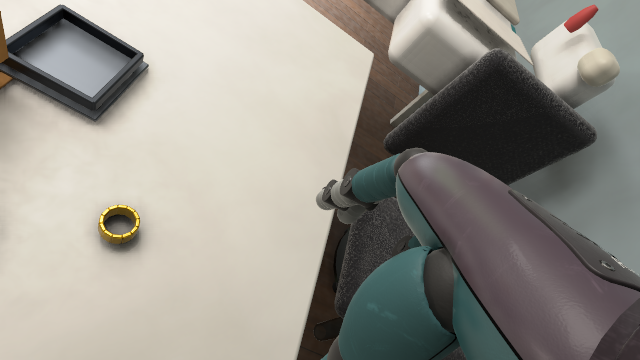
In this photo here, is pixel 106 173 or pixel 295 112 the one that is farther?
pixel 295 112

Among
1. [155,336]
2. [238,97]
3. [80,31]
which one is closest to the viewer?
[155,336]

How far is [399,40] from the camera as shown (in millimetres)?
1075

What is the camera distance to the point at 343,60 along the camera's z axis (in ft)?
3.303

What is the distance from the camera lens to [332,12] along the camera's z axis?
2.647 meters

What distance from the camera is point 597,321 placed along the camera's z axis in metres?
0.064

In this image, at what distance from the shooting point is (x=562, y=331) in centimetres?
6.5

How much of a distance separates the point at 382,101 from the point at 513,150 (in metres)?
1.401

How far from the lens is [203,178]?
0.615 m

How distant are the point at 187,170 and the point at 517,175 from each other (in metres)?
1.090

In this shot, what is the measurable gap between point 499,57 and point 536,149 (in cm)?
35.3

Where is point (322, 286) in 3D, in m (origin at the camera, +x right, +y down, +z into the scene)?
(0.011, 0.464, 1.551)

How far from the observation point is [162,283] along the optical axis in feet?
1.666

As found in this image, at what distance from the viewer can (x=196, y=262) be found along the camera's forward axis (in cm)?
54.6

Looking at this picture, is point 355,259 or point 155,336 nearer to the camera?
point 155,336

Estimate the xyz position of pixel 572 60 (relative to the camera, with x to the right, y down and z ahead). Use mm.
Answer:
(747, -354, 1053)

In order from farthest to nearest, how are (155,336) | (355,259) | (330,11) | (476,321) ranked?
(330,11), (355,259), (155,336), (476,321)

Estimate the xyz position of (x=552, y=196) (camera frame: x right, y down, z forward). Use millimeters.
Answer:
(845, 60, 1293)

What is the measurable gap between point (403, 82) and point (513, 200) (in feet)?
9.172

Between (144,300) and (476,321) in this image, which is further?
(144,300)

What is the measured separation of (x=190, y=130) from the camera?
0.645 metres

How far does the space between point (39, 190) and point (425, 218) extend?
1.822 feet

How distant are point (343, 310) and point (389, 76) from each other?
210.6cm
